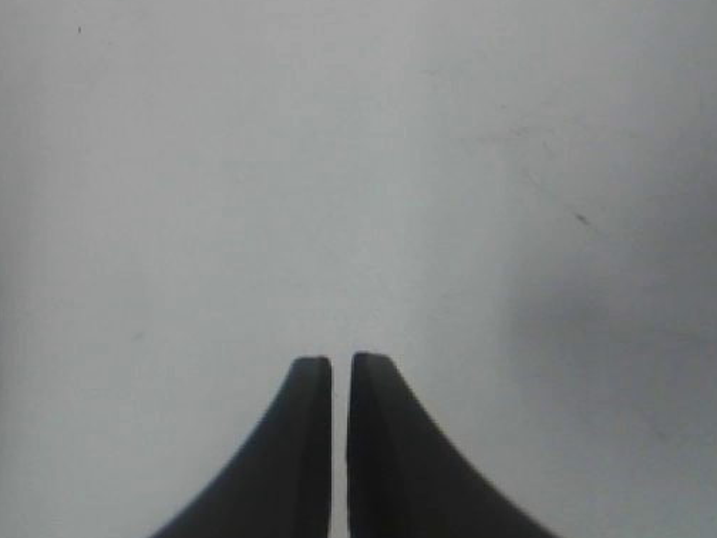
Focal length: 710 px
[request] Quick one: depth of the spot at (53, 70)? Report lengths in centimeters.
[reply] 26.6 centimeters
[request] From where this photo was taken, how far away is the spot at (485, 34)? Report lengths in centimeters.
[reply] 22.2 centimeters
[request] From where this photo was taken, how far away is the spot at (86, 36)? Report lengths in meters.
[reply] 0.261 meters
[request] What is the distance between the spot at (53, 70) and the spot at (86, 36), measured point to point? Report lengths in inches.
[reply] 0.7 inches
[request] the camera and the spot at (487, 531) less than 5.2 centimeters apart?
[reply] No
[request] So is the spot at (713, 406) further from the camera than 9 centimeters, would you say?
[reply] Yes
